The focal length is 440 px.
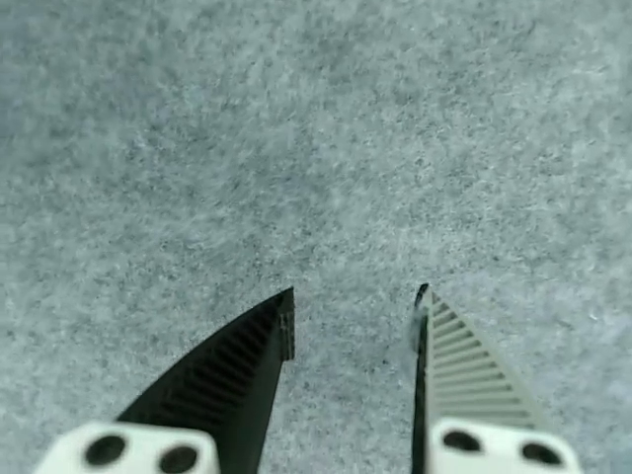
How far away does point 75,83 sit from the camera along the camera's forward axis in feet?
0.471

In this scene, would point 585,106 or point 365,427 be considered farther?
point 365,427

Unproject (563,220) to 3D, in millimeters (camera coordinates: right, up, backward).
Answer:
(84, 6, -152)

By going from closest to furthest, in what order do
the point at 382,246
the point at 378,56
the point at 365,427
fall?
the point at 378,56 → the point at 382,246 → the point at 365,427

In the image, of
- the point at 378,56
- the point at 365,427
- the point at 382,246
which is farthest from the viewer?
the point at 365,427

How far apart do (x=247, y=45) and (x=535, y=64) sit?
8.7 cm

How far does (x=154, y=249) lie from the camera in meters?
0.165

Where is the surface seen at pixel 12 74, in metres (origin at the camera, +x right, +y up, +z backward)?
(-0.098, 0.052, -0.143)

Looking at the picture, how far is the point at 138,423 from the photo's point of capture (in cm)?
7.8

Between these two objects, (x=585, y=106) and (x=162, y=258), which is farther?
(x=162, y=258)

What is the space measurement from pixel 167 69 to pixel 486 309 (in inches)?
5.44

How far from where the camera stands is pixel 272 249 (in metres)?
0.162

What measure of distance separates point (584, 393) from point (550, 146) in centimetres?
10.3

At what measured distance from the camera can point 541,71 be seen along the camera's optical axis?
0.441 ft

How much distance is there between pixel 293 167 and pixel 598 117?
97mm

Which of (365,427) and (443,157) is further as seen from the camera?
(365,427)

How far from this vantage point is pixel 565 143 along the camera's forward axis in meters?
0.142

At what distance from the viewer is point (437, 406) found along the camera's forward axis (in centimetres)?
8.3

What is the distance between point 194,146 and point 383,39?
0.069m

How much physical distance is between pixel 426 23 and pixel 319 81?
35 millimetres

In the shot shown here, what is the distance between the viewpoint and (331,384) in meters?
0.185

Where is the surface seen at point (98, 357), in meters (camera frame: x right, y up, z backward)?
(-0.090, -0.050, -0.187)

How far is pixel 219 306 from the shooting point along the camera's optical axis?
0.173 meters
